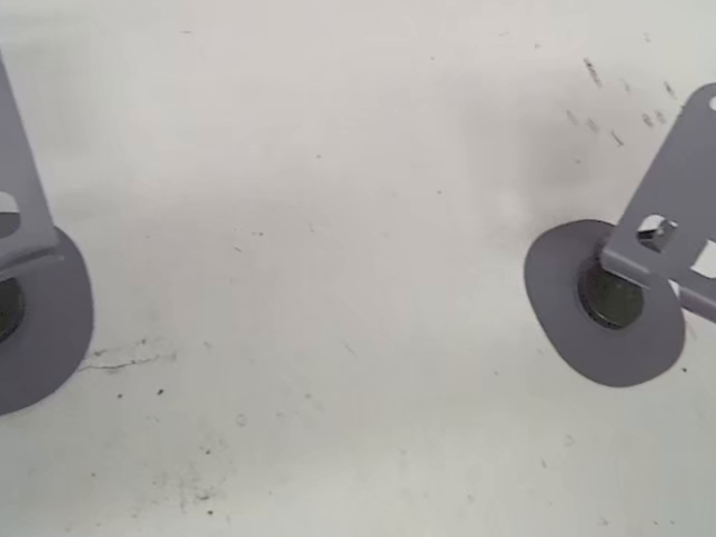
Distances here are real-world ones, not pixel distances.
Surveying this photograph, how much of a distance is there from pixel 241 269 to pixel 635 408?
0.623ft

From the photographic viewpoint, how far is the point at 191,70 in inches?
14.86

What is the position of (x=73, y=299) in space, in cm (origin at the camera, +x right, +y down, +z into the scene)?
(-11.7, 1.2, 30.9)

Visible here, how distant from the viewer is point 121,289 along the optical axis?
1.041 feet

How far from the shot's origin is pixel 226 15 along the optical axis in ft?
1.30

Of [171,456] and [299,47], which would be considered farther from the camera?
[299,47]

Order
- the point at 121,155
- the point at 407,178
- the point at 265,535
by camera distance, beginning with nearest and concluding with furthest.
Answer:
the point at 265,535 < the point at 121,155 < the point at 407,178

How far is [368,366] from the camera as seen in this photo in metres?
0.33

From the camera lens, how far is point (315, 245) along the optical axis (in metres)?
0.35

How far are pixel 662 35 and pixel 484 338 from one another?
0.26 m

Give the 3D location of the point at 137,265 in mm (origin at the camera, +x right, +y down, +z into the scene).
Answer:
(-95, -1, 324)

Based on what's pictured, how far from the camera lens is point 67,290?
0.31 m

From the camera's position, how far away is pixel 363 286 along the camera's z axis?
0.35 meters

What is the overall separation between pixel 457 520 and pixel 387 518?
0.096 ft

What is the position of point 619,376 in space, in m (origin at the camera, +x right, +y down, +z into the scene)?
(0.123, 0.046, 0.360)

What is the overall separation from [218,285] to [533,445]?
15.1 centimetres

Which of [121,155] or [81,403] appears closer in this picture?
[81,403]

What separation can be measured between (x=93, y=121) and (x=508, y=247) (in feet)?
0.69

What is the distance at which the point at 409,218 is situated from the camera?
0.37m

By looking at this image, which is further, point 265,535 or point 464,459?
point 464,459

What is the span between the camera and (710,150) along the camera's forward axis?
301 millimetres

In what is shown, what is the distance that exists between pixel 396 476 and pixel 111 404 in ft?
0.38

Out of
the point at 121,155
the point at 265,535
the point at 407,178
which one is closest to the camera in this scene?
the point at 265,535
